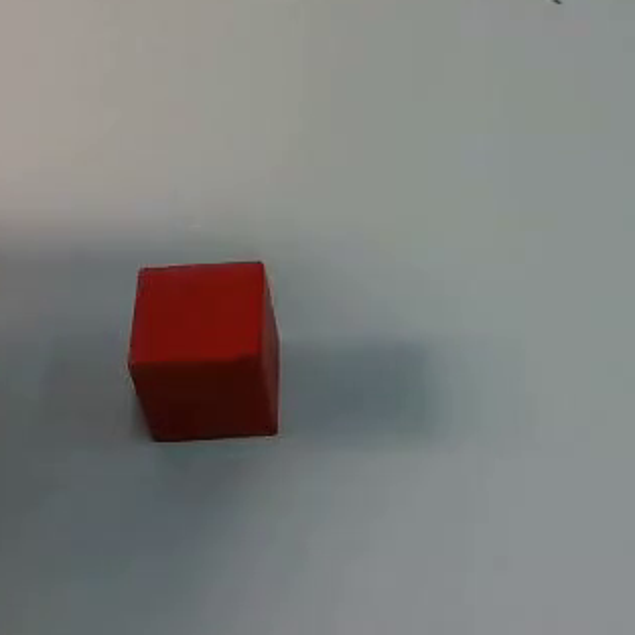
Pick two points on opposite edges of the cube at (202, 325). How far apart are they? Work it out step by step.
Real size ≈ 6.8 cm
Edges: (200, 264), (207, 438)
Apparent size = √((207 − 200)² + (438 − 264)²) = 174 px
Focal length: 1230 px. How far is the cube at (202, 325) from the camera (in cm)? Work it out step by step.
Depth = focal length × real size / apparent size = 1230 × 6.8 / 174 = 48.1 cm
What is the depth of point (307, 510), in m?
0.460
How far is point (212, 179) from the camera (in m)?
0.590
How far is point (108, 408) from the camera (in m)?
0.498
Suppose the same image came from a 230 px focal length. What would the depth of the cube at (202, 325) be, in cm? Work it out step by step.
Depth = focal length × real size / apparent size = 230 × 6.8 / 174 = 9.0 cm
